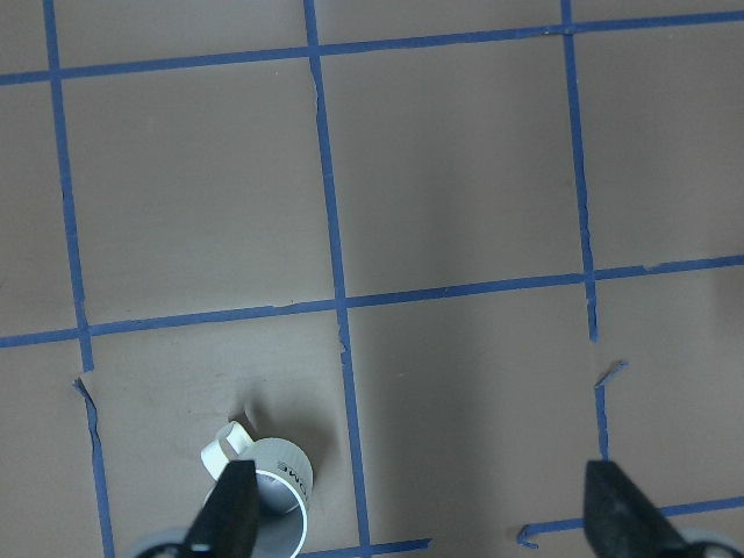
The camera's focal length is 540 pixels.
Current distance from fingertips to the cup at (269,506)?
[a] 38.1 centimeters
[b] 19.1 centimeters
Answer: a
